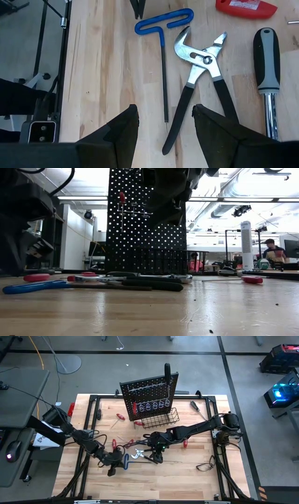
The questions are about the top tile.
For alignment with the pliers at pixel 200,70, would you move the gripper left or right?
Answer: Right
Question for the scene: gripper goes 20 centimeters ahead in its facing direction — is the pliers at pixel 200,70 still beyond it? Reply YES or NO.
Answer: NO
